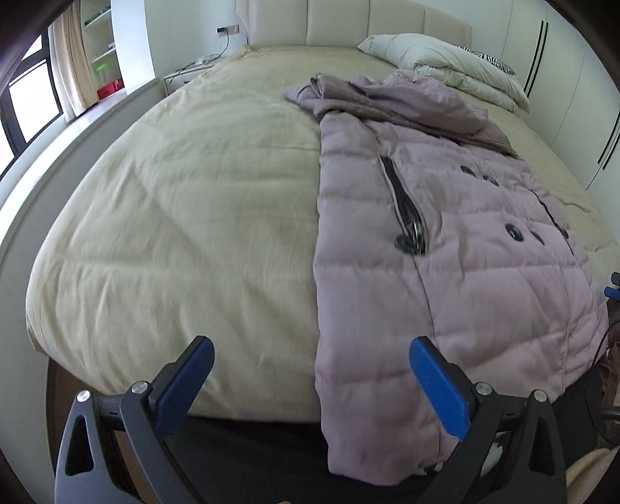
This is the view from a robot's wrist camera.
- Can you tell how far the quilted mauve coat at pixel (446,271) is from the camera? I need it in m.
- 0.161 m.
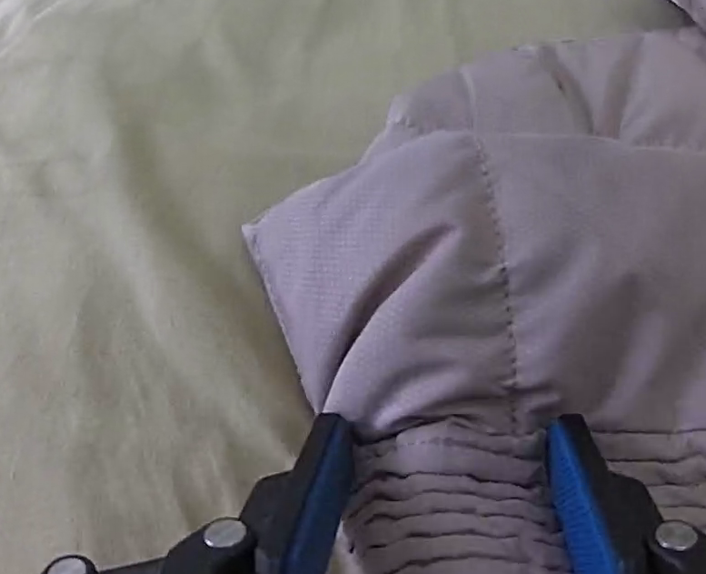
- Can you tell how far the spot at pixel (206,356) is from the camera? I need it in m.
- 0.136 m.
